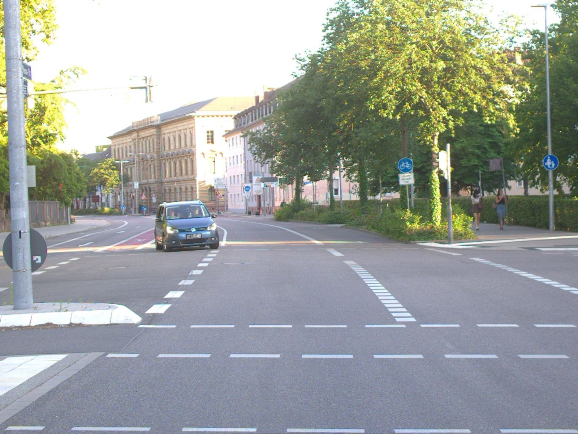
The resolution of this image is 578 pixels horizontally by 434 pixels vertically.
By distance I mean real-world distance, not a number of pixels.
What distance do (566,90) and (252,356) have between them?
3731 cm

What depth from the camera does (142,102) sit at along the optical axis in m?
41.7

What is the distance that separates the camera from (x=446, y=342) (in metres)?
13.4

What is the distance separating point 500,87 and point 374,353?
128 feet

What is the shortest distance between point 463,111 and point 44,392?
38.0m

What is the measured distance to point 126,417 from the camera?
345 inches

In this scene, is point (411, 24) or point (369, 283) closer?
point (369, 283)

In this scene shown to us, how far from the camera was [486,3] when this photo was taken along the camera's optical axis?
43126 millimetres

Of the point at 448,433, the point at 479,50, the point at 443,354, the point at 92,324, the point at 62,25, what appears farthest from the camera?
the point at 479,50

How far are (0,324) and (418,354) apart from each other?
5.80 m

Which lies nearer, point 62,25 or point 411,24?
point 62,25

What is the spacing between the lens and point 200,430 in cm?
827

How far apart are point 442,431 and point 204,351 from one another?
484 centimetres

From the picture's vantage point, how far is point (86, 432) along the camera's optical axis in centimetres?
813

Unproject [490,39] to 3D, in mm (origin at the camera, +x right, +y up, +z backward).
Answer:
(6909, 6039, -42269)

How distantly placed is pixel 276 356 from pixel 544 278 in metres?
12.4

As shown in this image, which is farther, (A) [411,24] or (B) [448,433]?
(A) [411,24]

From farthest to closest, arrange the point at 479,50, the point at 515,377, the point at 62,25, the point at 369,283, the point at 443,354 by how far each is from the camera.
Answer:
1. the point at 479,50
2. the point at 62,25
3. the point at 369,283
4. the point at 443,354
5. the point at 515,377

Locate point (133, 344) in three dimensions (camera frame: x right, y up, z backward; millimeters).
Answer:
(-1670, -1358, -13366)

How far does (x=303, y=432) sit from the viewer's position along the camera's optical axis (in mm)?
8247

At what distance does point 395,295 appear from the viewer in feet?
65.3

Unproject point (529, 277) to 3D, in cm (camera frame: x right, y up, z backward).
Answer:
(461, -116, -2366)

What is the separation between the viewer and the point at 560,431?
27.2 ft
